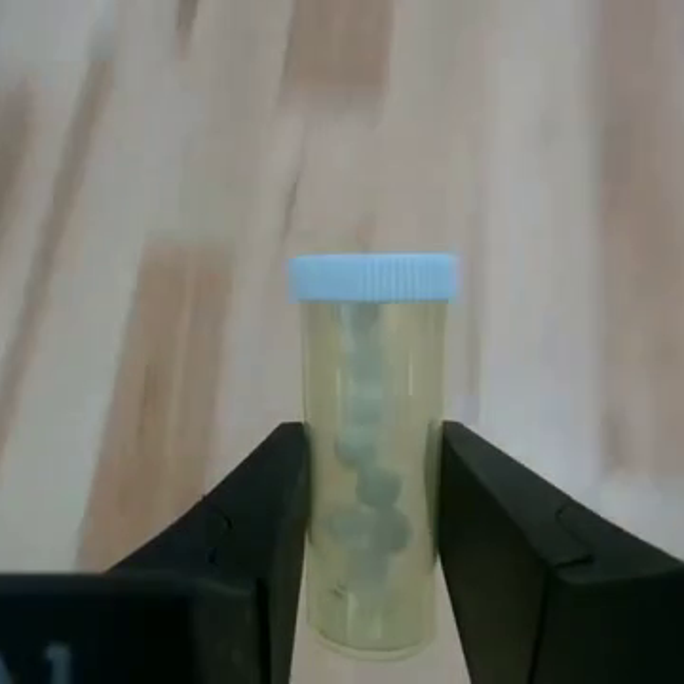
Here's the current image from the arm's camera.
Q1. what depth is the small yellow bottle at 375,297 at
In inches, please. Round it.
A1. 4

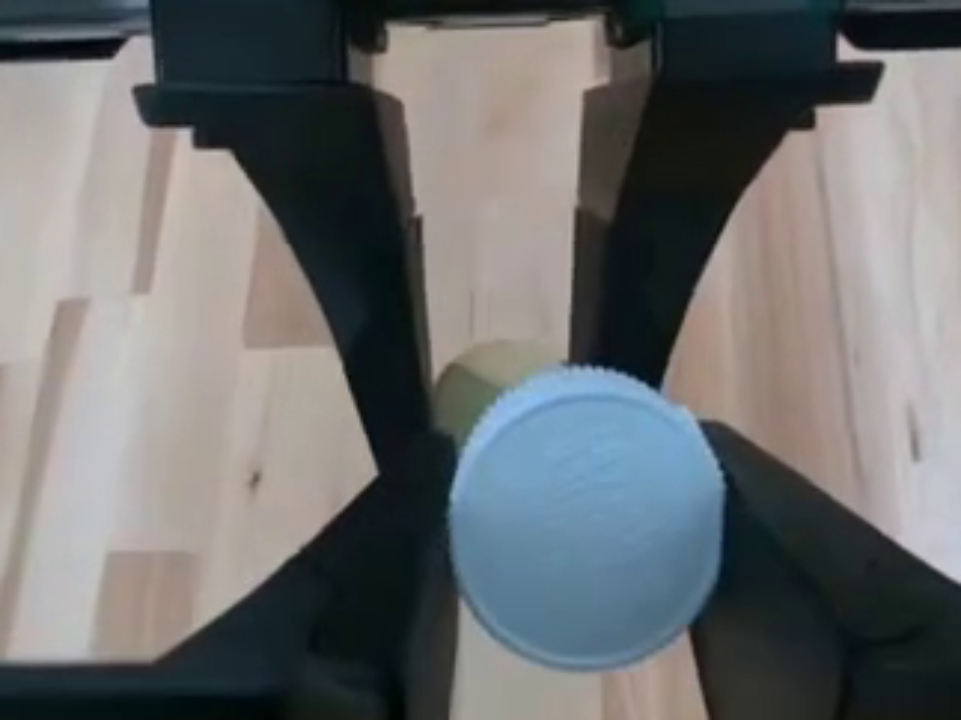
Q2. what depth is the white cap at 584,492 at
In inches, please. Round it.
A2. 3

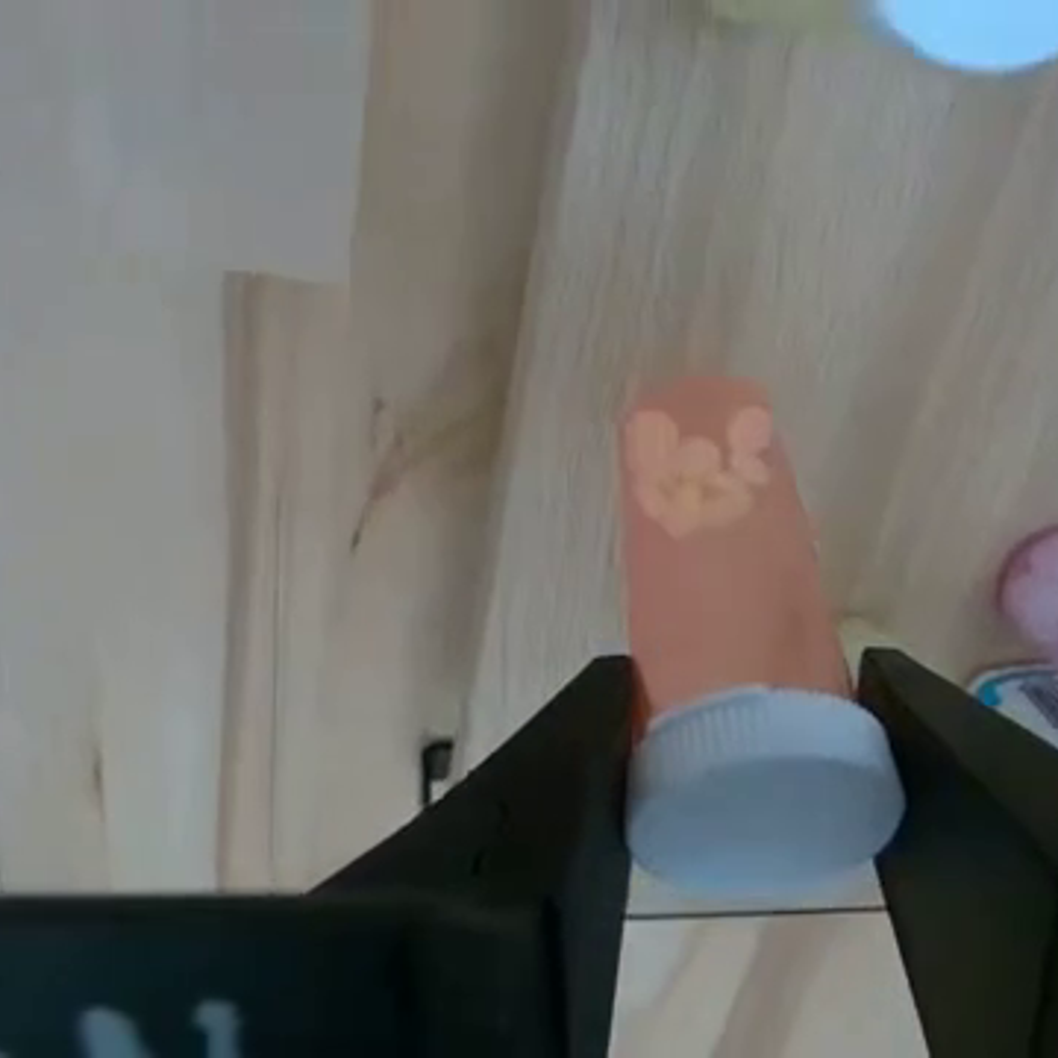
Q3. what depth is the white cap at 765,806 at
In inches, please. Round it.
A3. 3

